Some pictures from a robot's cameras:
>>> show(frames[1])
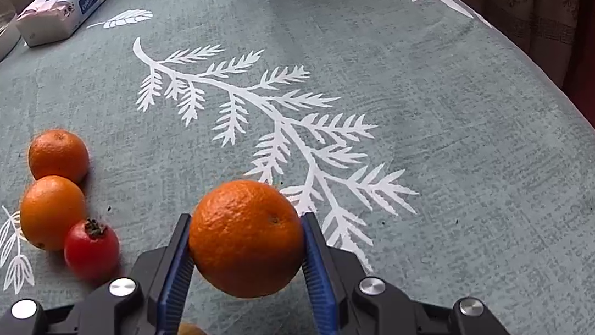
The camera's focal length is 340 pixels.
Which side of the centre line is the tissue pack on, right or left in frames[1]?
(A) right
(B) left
(B)
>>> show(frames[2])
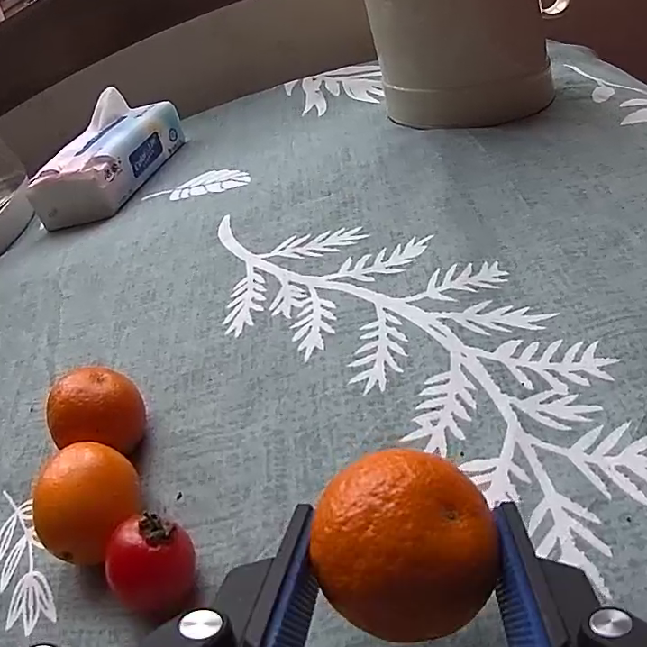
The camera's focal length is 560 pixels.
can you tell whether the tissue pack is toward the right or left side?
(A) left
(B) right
(A)
